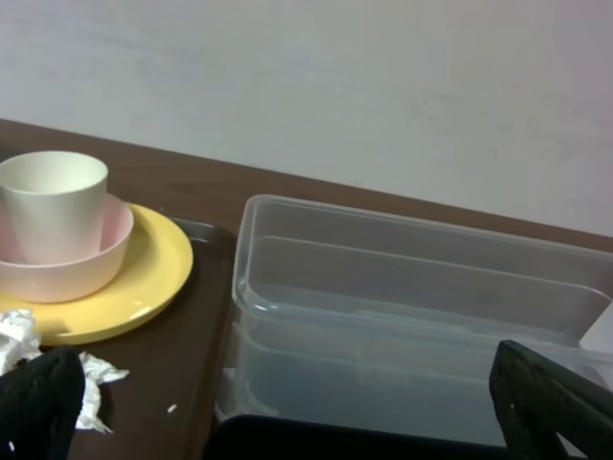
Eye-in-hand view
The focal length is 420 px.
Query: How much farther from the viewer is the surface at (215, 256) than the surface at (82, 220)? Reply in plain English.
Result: Estimated 0.103 m.
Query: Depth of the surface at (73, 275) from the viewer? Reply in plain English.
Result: Estimated at 0.285 m.
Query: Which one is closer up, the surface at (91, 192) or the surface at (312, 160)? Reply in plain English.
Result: The surface at (91, 192), I think.
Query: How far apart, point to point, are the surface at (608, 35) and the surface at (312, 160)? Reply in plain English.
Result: The distance is about 0.381 m.
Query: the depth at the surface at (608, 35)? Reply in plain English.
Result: Roughly 0.508 m.
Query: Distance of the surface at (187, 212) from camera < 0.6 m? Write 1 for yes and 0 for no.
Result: 1
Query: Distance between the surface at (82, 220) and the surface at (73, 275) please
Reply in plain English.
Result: The distance is about 0.041 m.
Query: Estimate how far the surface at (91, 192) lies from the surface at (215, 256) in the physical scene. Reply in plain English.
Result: Estimated: 0.137 m.
